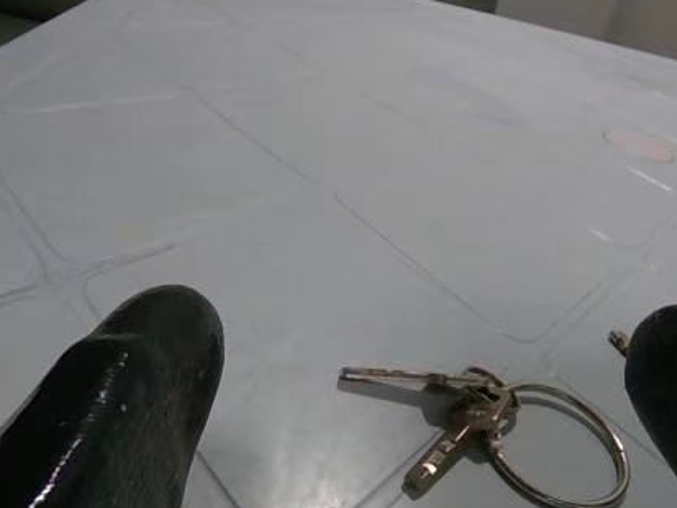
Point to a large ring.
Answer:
(623,471)

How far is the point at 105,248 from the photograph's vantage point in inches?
8.61

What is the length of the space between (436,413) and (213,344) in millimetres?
101

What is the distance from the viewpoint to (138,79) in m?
0.356

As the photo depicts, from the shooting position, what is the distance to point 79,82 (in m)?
0.336

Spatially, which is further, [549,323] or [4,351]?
[549,323]

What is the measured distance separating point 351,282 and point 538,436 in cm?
8.2

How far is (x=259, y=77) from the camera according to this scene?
1.322 feet

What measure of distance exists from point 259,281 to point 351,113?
0.615 ft

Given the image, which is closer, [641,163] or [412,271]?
[412,271]

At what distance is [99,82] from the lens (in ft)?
1.121

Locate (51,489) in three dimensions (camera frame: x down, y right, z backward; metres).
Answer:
(0.021, -0.025, -0.059)

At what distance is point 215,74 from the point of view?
39.2cm

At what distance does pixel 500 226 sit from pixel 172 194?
14.1 cm

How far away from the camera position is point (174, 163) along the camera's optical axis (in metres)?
0.282

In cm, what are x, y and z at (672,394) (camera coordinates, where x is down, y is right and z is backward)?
(1.9, 4.6, -8.8)

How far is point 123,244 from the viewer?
22.3cm

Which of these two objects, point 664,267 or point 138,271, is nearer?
point 138,271
